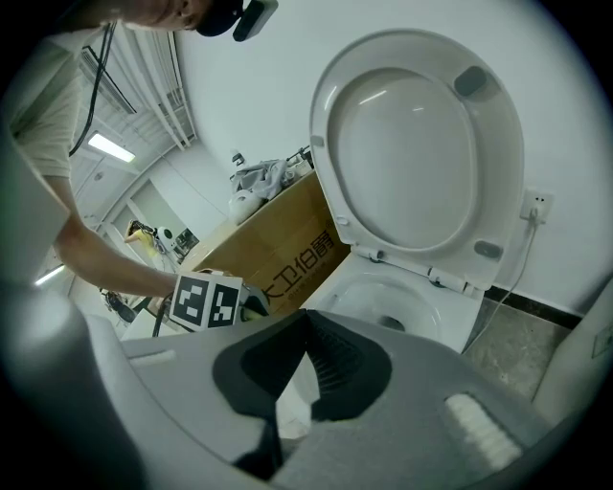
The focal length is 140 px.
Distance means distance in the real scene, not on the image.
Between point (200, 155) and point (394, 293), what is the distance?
12.595 feet

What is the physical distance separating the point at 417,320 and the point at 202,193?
368.4cm

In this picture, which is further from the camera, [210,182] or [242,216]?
[210,182]

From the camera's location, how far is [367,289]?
401mm

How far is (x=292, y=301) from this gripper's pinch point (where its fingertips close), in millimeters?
434

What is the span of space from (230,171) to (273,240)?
7.862ft

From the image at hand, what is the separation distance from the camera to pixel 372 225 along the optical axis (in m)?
0.31

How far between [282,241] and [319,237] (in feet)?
0.45

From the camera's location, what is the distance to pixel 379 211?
274 mm

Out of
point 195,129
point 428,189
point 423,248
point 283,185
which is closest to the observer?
point 428,189

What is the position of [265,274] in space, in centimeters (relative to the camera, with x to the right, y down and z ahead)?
(-12.5, 10.2, 43.2)

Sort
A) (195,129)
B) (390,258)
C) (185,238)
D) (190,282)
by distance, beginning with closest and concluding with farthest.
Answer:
(190,282) → (390,258) → (195,129) → (185,238)

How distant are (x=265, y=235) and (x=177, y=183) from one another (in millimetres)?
3537

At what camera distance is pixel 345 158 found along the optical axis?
26.0 cm

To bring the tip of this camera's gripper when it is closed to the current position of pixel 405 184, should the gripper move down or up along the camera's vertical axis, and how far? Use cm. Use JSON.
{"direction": "up", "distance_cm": 14.5}

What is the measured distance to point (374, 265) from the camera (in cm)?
36.6

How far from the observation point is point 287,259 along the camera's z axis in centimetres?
45.9

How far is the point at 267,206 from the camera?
0.38 m

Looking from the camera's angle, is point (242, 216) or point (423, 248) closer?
point (423, 248)

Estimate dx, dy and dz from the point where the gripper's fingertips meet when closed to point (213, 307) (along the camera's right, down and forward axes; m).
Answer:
(-0.095, 0.020, 0.029)

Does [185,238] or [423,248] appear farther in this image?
[185,238]

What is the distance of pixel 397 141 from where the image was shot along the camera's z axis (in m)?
0.17

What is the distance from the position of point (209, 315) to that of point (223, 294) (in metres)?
0.03

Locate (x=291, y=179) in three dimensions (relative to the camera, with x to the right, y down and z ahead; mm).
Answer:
(-53, -220, 495)

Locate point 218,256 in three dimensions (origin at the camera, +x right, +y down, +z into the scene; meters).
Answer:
(-0.227, 0.039, 0.344)

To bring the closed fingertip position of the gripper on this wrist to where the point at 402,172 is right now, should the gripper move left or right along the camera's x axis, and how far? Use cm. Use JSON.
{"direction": "right", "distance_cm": 15.8}

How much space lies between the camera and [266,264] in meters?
0.43
